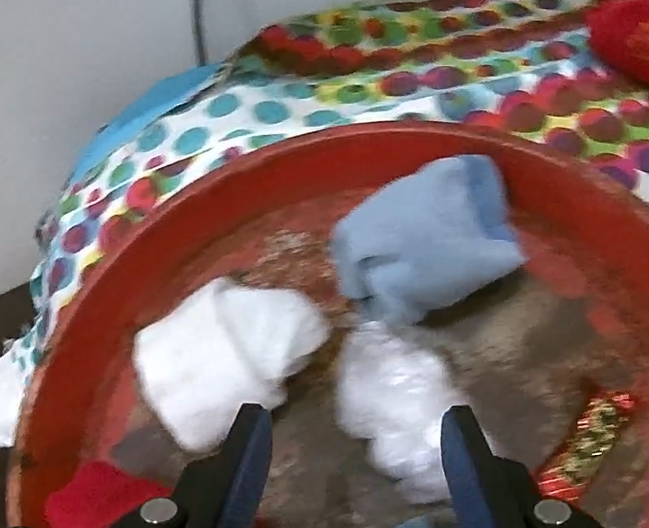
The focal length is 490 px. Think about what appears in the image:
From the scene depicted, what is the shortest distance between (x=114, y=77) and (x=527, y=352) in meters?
0.375

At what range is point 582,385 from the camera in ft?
0.601

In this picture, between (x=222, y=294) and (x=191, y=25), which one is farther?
(x=191, y=25)

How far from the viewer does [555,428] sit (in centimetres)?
17.7

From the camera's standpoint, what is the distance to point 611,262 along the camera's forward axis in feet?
0.669

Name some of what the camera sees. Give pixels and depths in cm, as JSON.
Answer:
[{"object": "white rolled sock", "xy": [218, 355], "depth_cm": 19.3}, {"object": "light blue folded cloth", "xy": [427, 245], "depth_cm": 18.7}, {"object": "crumpled white plastic bag", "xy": [404, 405], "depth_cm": 16.7}, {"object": "round red plastic basin", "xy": [643, 212], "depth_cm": 17.7}]

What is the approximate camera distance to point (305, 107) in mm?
313

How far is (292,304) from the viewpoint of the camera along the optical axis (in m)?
0.201

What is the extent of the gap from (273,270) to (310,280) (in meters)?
0.022

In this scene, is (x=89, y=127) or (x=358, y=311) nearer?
(x=358, y=311)

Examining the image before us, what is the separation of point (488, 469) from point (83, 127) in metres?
0.438

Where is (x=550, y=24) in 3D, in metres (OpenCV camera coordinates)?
(0.171, -0.188, 0.321)

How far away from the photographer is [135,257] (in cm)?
24.9

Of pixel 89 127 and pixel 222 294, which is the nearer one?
pixel 222 294

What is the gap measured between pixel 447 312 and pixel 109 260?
17.2cm

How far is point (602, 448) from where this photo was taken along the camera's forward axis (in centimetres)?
15.2

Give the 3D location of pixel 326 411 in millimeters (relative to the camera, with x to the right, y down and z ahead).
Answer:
(0, 64, 209)

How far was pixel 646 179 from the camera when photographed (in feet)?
0.748
